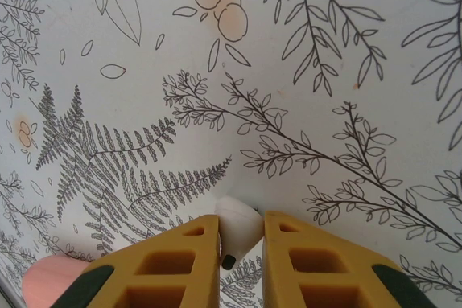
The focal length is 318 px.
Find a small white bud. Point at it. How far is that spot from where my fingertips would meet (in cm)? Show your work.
Where the fingertips would meet: pixel (241, 229), depth ≈ 9.4 cm
Small white bud: pixel (237, 220), depth ≈ 9.0 cm
Ahead = object depth - fingertip depth = 9.0 - 9.4 = -0.4 cm
Right of the fingertips ≈ -0.1 cm
Down from the fingertips ≈ -0.4 cm
Distance = sqrt(ahead^2 + right^2 + down^2) = sqrt((-0.4)^2 + (-0.1)^2 + (-0.4)^2) = 0.6 cm
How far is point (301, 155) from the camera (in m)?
0.085
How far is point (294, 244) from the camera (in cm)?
7.2
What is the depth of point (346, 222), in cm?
8.4
